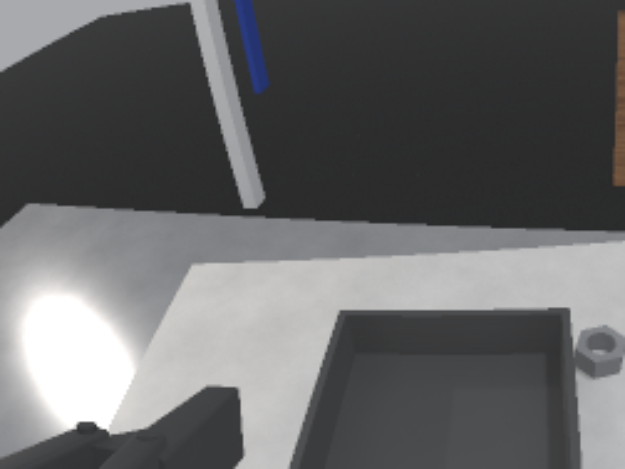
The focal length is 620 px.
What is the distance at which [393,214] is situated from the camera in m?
1.80

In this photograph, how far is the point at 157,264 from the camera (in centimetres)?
61.2

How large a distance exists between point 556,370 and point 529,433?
5.5cm

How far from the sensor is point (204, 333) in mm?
507

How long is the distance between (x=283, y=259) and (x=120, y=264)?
181mm

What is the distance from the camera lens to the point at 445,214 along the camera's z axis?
1748 millimetres

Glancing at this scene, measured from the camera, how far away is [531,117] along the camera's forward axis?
214.5 centimetres

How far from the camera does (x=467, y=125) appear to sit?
2.19 metres

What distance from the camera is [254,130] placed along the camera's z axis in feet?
8.32

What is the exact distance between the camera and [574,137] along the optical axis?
196.2 cm

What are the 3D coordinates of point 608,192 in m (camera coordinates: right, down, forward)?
(0.858, -0.117, 1.657)

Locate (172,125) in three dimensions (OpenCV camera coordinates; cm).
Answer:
(-65.2, -48.5, 278.3)

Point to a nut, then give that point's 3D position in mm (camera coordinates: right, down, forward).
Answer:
(601,343), at (196, 79, 391)

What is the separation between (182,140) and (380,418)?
2.35 metres
